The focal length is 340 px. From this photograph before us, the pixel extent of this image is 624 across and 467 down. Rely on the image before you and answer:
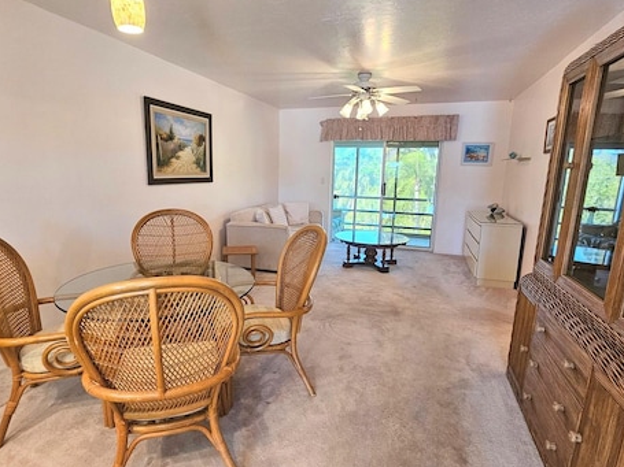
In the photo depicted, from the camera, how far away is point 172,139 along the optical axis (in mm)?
3471

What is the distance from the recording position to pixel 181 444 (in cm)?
163

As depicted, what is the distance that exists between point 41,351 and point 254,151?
4141mm

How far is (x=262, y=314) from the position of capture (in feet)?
5.79

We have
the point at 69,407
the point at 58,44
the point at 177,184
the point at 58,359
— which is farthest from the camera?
the point at 177,184

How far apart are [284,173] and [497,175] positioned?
3.46 metres

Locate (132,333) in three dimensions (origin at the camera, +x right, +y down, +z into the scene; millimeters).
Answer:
(-600, 332, 1101)

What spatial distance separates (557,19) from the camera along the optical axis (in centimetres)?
239

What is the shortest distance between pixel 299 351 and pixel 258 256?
201cm

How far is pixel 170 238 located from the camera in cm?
262

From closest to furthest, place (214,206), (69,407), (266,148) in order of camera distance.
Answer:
(69,407) → (214,206) → (266,148)

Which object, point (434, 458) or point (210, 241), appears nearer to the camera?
point (434, 458)

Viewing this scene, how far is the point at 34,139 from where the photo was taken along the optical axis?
2.18 meters

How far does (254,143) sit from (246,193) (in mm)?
824

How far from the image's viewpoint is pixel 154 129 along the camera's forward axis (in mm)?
3209

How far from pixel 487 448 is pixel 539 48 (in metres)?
3.06

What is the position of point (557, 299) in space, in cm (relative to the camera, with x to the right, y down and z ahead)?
(111, 30, 162)

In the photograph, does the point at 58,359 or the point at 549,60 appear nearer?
the point at 58,359

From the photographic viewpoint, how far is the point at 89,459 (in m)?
1.51

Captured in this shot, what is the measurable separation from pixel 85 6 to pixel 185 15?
627mm

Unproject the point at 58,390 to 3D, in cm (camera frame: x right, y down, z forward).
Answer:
(-151, 93, 195)

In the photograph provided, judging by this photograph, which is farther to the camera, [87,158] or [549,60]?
[549,60]

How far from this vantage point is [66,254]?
2455 mm
